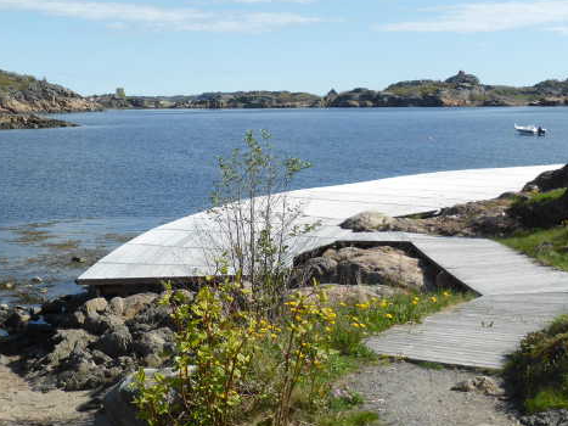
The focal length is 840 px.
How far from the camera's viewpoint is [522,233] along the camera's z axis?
1583 cm

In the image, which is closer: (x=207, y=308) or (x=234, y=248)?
(x=207, y=308)

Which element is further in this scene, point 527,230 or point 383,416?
point 527,230

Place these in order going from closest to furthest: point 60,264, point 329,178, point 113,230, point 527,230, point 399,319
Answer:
point 399,319 → point 527,230 → point 60,264 → point 113,230 → point 329,178

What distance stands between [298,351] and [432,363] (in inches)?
81.7

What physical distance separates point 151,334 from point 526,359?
22.6 feet

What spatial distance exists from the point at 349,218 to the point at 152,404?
528 inches

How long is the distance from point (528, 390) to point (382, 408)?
1.28 metres

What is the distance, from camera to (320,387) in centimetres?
700

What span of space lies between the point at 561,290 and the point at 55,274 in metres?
14.7

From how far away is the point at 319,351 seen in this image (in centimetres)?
651

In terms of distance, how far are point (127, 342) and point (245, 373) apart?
731 cm

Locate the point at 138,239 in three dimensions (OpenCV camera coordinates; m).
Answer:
(-3.38, 0.61, 19.30)

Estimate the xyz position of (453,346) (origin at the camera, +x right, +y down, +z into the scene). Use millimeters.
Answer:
(1738, 1373, 8789)

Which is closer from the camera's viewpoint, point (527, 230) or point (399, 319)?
point (399, 319)

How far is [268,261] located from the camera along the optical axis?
11239 mm

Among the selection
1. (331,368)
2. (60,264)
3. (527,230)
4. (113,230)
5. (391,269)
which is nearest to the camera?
(331,368)

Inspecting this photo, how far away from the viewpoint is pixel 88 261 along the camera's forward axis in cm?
2365

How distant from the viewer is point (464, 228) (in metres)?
16.8

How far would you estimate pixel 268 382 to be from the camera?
21.8 ft

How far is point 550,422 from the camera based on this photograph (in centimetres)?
664

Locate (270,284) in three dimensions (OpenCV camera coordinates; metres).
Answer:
(-0.16, 0.81, 9.63)

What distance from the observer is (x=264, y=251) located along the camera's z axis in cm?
1052
